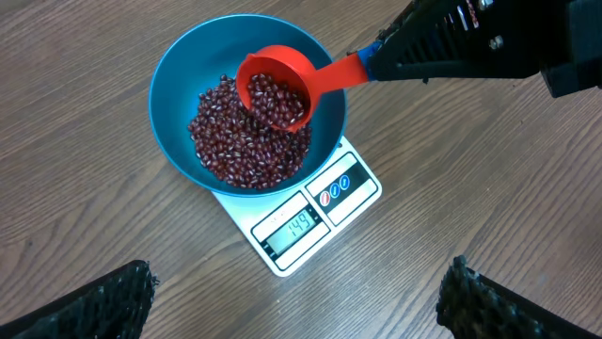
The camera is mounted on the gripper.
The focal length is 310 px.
Distance and direction, both horizontal and vertical, from the gripper's aim to the red scoop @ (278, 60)? Answer in cm.
1.5 cm to the left, 4.8 cm up
Distance and direction, both horizontal and vertical, from the gripper's aim to the blue bowl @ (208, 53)? Answer in cm.
9.1 cm to the left, 4.4 cm up
Distance between end-effector fingertips and the white scale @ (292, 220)? Answer in cm.
about 22.8 cm
For this image, determine the depth of the red scoop. Answer in cm.
about 20.7 cm
